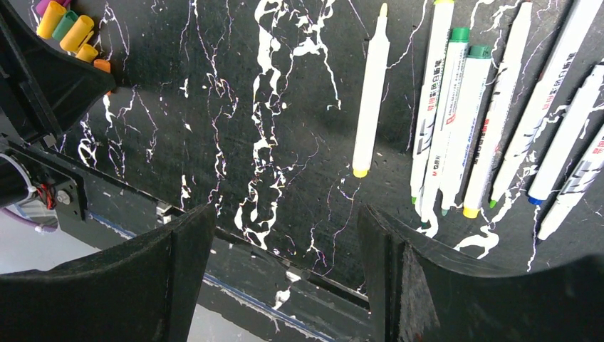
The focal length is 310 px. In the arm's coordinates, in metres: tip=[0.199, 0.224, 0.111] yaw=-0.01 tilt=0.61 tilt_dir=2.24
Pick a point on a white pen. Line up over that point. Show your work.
White pen: at (580, 18)
Where the gripper would land: (340, 149)
Gap right in the picture ≈ 0.118 m
Gap up in the picture ≈ 0.086 m
Picture right, in the arm's axes = (cos(yaw), sin(yaw)) = (cos(-0.01), sin(-0.01)) = (1.000, -0.010)
Picture up, in the arm's axes = (-sin(yaw), cos(yaw)) = (0.010, 1.000)
Move = gap right × picture right + gap up × picture up = 0.118 × (1.000, -0.010) + 0.086 × (0.010, 1.000) = (0.119, 0.085) m
Goal = tip + move = (0.199, 0.224) + (0.119, 0.085) = (0.318, 0.309) m
Distance to move = √(0.119² + 0.085²) = 0.146 m
Lined up before the move (within 0.02 m)? 0.146 ≥ 0.02, so no
